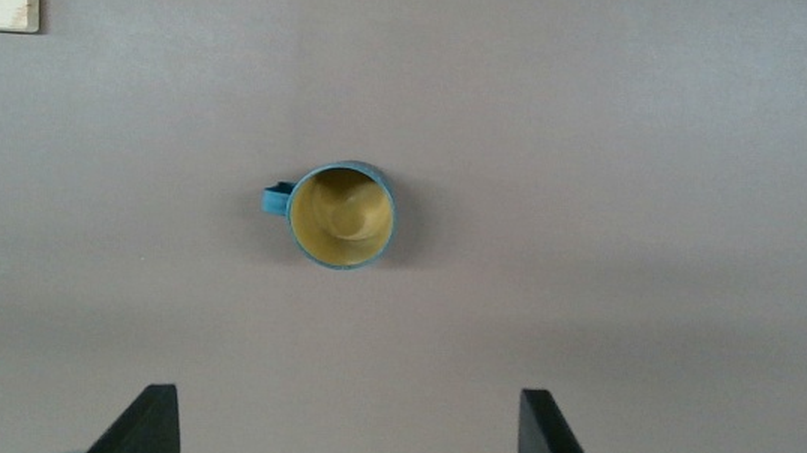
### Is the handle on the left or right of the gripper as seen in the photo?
Left

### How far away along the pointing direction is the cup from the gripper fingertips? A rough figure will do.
Approx. 0.38 meters

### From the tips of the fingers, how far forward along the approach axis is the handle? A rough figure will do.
Approx. 0.31 meters

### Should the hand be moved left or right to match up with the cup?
Left

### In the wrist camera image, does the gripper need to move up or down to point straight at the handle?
Up

